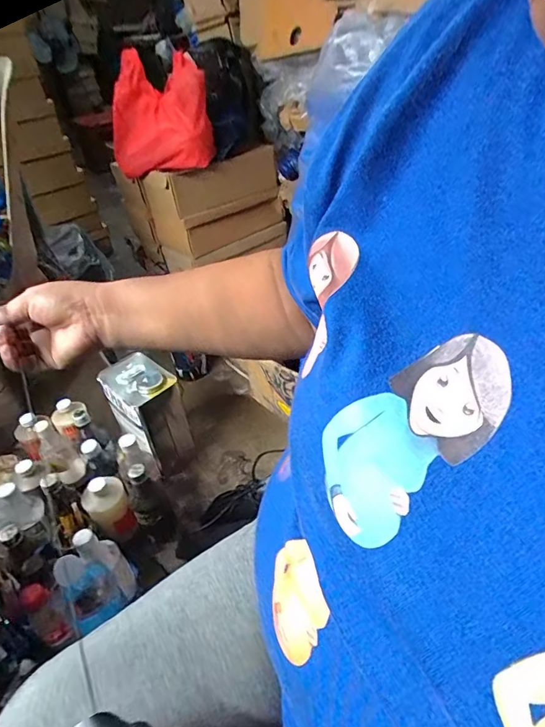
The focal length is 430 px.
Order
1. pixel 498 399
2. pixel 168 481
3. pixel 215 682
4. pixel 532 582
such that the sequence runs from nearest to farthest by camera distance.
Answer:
pixel 532 582
pixel 498 399
pixel 215 682
pixel 168 481

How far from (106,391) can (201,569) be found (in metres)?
0.627

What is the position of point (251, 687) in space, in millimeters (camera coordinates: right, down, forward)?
(-14, 221, 291)

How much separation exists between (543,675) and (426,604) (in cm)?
3.5

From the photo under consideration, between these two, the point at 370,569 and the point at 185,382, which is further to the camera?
the point at 185,382

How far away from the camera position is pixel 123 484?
80.0 centimetres

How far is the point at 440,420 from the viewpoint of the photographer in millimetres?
160

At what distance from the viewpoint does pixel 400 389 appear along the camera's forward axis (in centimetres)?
17.3

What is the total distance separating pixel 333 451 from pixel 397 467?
0.095 feet

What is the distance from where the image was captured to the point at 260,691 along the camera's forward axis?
0.290m

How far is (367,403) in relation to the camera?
0.574 feet

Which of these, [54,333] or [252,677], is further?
[54,333]

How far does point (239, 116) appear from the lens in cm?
106.7

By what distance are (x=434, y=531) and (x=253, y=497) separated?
71.9 centimetres

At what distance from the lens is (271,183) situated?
3.850ft

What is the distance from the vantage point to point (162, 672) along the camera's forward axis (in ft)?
0.952

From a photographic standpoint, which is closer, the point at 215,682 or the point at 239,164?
the point at 215,682

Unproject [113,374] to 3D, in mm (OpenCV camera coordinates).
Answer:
(-328, 24, 880)

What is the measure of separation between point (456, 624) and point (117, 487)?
75.9cm

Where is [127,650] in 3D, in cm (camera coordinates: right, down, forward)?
(-10.2, 20.2, 30.0)

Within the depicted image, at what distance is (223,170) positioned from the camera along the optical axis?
105.6cm

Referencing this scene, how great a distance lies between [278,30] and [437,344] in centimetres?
99.0

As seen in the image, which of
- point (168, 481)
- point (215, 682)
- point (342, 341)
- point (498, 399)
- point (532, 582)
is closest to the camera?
point (532, 582)
